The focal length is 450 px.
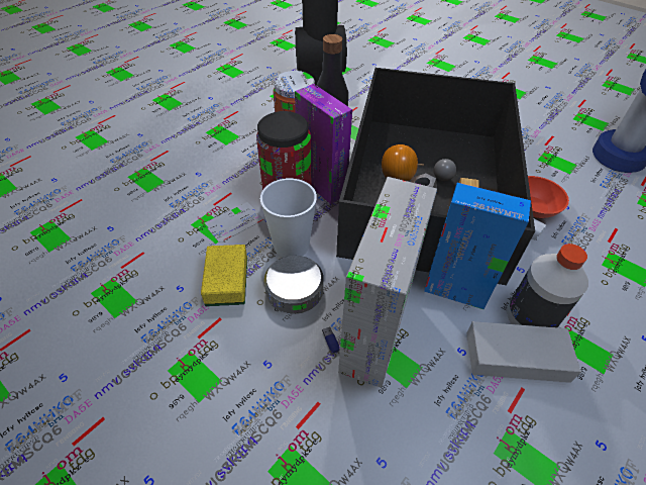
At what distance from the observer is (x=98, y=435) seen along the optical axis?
1.738 ft

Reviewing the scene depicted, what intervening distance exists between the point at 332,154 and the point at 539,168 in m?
0.43

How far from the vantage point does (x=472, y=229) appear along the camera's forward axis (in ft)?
1.80

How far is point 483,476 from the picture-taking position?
1.658ft

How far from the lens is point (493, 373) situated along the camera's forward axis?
57.6 centimetres

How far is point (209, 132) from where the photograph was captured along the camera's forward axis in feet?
3.03

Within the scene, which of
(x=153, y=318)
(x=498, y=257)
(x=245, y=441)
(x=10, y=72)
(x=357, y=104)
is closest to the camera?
(x=245, y=441)

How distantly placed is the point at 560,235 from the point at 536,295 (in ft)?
0.75

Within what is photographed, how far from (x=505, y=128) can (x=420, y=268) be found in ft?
1.12

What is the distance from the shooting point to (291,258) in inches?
26.14

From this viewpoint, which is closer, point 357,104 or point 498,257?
point 498,257

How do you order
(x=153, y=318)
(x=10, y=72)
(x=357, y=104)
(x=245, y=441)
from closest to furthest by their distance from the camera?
1. (x=245, y=441)
2. (x=153, y=318)
3. (x=357, y=104)
4. (x=10, y=72)

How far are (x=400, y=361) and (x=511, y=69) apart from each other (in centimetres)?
85.5

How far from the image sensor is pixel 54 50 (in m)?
1.15

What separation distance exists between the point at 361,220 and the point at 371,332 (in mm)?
201

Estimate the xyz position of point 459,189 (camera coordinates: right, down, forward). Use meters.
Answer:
(0.165, -0.064, 0.546)

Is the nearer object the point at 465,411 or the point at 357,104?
the point at 465,411

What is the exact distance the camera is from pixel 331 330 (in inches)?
24.30

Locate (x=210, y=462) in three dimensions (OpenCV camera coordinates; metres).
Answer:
(-0.128, 0.249, 0.512)

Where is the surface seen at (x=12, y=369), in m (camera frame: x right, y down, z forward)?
(-0.401, 0.163, 0.583)

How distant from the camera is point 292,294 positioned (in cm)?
62.2

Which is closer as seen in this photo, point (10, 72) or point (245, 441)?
point (245, 441)

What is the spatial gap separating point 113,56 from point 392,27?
2.423 ft
